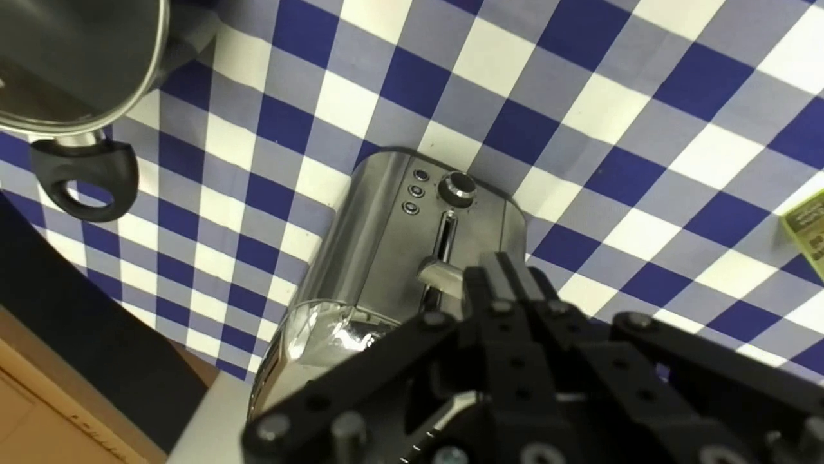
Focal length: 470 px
(1) Tell me the distance from the camera to the round knob.
[a] 147 mm
[b] 97 mm
[c] 224 mm
[d] 340 mm
Solution: d
(2) How wide is the round knob from the gripper's point of view?
[a] 28 mm
[b] 9 mm
[c] 16 mm
[d] 49 mm
Solution: a
